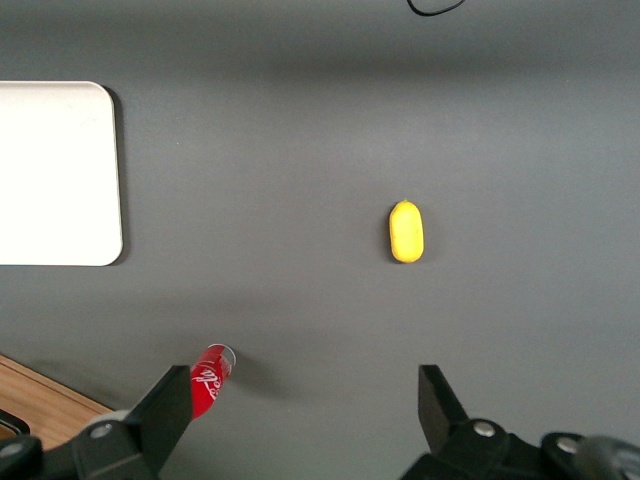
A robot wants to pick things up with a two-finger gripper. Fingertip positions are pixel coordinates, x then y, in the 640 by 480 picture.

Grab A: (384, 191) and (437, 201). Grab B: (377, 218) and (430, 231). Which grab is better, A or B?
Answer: B

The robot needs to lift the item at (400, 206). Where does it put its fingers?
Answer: [[381, 231], [425, 230]]

